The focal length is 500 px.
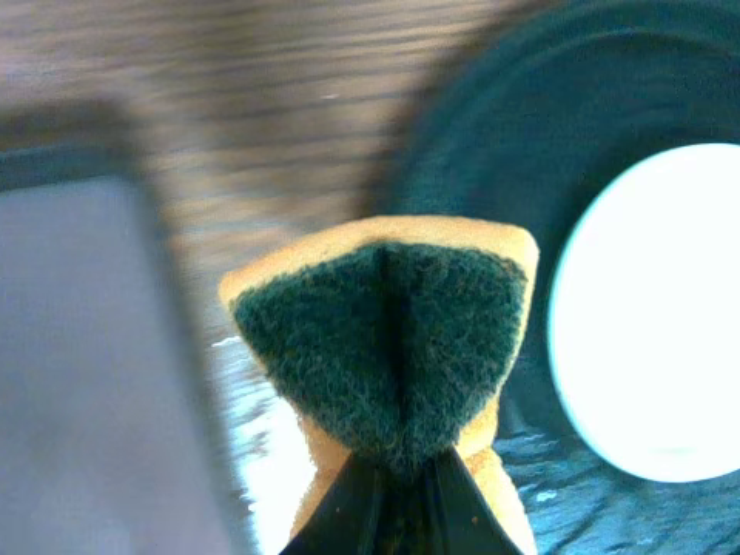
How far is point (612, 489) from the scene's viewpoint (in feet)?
0.936

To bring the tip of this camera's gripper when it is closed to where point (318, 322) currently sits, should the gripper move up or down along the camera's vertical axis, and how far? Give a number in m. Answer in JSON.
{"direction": "up", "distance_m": 0.026}

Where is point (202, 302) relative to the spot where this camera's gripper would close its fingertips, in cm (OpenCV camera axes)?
(-8.2, -2.2, 14.1)

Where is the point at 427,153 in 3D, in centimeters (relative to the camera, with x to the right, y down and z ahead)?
(2.9, -6.1, 24.6)

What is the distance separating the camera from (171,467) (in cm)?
23.8

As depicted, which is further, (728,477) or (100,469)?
(728,477)

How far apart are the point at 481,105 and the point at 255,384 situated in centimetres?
17.7

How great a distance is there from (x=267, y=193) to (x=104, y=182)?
0.224 feet

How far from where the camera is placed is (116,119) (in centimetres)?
22.4

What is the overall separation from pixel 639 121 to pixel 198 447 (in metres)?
0.284

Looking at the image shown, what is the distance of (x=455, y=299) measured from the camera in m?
0.084

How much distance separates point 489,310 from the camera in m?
0.084

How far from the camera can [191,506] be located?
0.241 meters

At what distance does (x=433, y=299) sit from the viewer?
0.276 feet

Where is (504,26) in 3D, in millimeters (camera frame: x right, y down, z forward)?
(69, -128, 250)

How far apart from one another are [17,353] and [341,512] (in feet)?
0.712

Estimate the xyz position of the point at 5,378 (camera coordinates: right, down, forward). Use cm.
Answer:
(-15.5, 4.3, 22.3)

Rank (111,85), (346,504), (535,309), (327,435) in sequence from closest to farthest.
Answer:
1. (346,504)
2. (327,435)
3. (111,85)
4. (535,309)

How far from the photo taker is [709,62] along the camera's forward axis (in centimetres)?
26.9

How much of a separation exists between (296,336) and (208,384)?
0.561ft

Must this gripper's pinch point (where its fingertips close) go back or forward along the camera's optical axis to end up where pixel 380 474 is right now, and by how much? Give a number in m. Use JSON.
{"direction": "back", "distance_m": 0.019}

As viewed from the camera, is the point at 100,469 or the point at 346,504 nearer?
the point at 346,504

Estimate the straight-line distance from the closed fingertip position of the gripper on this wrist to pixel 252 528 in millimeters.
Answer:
189

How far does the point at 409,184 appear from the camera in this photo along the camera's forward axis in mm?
246

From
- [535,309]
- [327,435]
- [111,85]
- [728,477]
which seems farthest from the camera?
[728,477]

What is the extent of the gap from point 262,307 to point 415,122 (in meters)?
0.185

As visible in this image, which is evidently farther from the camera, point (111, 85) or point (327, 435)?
point (111, 85)
